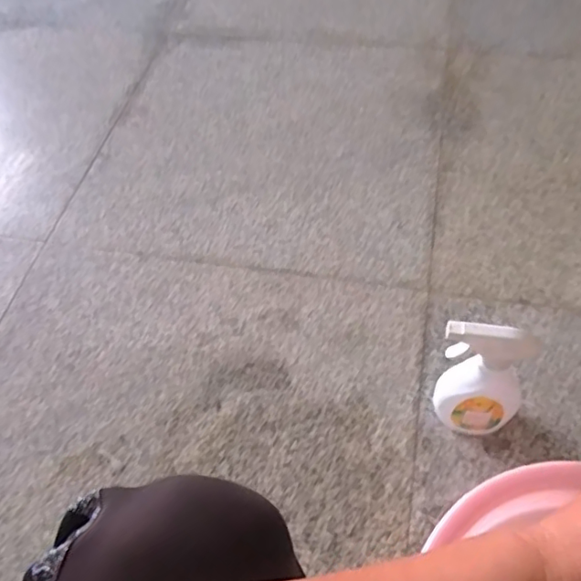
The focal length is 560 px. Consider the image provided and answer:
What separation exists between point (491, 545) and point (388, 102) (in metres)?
0.957

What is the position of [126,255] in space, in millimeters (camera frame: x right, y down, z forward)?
(-260, -56, 884)

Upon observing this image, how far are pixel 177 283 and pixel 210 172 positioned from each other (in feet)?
0.808

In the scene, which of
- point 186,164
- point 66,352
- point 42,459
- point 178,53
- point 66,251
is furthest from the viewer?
point 178,53

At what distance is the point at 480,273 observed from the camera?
2.669 ft

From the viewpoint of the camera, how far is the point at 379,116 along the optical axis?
1.039 meters

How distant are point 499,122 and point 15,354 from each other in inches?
35.23

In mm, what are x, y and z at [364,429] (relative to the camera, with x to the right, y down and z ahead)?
(91, 171, 682)

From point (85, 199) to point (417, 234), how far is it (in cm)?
56.0

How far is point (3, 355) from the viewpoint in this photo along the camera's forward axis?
2.566ft

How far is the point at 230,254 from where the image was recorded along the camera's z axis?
0.867 metres

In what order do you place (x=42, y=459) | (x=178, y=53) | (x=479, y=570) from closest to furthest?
(x=479, y=570) → (x=42, y=459) → (x=178, y=53)

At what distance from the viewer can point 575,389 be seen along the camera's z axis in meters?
0.695

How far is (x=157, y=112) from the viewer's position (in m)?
1.073

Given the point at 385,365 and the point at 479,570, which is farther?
the point at 385,365

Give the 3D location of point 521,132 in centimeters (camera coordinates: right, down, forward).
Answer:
(41.3, -28.2, 99.4)

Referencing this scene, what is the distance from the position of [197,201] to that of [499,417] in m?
0.582

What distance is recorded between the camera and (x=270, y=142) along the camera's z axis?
3.341 ft

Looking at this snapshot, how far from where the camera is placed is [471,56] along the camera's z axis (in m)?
1.135

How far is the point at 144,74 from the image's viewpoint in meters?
1.155

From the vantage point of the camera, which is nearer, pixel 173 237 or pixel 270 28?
pixel 173 237

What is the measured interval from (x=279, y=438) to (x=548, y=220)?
1.767ft

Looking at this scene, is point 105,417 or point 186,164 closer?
point 105,417
